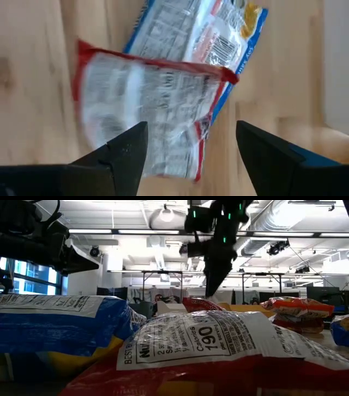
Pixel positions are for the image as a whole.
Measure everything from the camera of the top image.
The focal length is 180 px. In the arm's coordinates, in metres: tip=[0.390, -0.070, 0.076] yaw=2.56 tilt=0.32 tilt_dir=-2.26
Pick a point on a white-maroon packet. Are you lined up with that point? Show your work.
White-maroon packet: pixel (147, 103)
Going straight down, the gripper lands at: (188, 118)
Offset right in the image ≈ -0.034 m
Offset up in the image ≈ 0.012 m
Image right, in the arm's axes = (cos(yaw), sin(yaw)) = (cos(2.56), sin(2.56)) = (-0.836, 0.549)
Image up, in the arm's axes = (-sin(yaw), cos(yaw)) = (-0.549, -0.836)
Move = offset right × image right + offset up × image up = -0.034 × (-0.836, 0.549) + 0.012 × (-0.549, -0.836) = (0.022, -0.029) m
New position = tip + move = (0.390, -0.070) + (0.022, -0.029) = (0.412, -0.099) m
Length of the move = √(0.022² + (-0.029)²) = 0.036 m
Lined up (within 0.02 m)? 0.036 ≥ 0.02, so no
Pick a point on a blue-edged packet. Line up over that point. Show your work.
Blue-edged packet: pixel (219, 32)
Going straight down, the gripper lands at: (188, 118)
Offset right in the image ≈ 0.029 m
Offset up in the image ≈ 0.076 m
Image right, in the arm's axes = (cos(yaw), sin(yaw)) = (cos(2.56), sin(2.56)) = (-0.836, 0.549)
Image up, in the arm's axes = (-sin(yaw), cos(yaw)) = (-0.549, -0.836)
Move = offset right × image right + offset up × image up = 0.029 × (-0.836, 0.549) + 0.076 × (-0.549, -0.836) = (-0.066, -0.048) m
New position = tip + move = (0.390, -0.070) + (-0.066, -0.048) = (0.324, -0.118) m
Length of the move = √((-0.066)² + (-0.048)²) = 0.082 m
Lined up already (within 0.02 m)? 0.082 ≥ 0.02, so no
